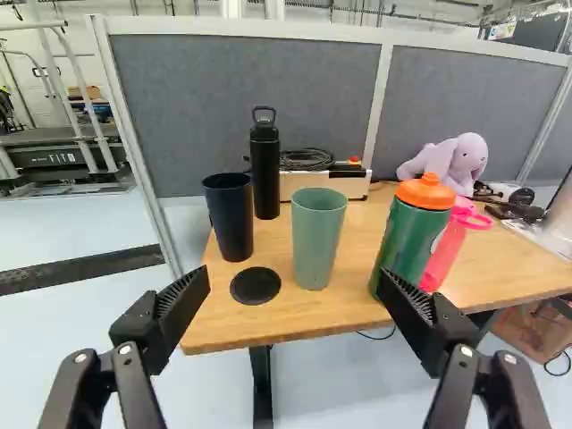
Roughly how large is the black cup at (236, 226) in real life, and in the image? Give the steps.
Actual size ≈ 17.7 cm
Opposite edges: (224, 174), (244, 259)
Size in the image = √((244 - 224)² + (259 - 174)²) = 87 px
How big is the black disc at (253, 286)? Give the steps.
Actual size ≈ 8.9 cm
Opposite edges: (231, 286), (280, 286)
Size in the image = 280 - 231 = 49 px
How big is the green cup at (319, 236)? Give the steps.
Actual size ≈ 17.8 cm
Opposite edges: (319, 188), (319, 289)
Size in the image = 289 - 188 = 101 px
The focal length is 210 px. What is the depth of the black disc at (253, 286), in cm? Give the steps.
Distance = focal length · actual size / size in the image = 210 · 8.9 / 49 = 38.1 cm
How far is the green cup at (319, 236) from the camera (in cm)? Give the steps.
Distance = focal length · actual size / size in the image = 210 · 17.8 / 101 = 37.0 cm
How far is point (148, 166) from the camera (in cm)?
75.0
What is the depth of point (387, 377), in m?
0.882
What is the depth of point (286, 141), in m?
0.795
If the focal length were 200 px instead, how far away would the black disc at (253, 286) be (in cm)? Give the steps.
Distance = focal length · actual size / size in the image = 200 · 8.9 / 49 = 36.3 cm
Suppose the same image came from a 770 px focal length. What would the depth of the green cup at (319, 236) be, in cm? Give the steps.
Distance = focal length · actual size / size in the image = 770 · 17.8 / 101 = 135.7 cm
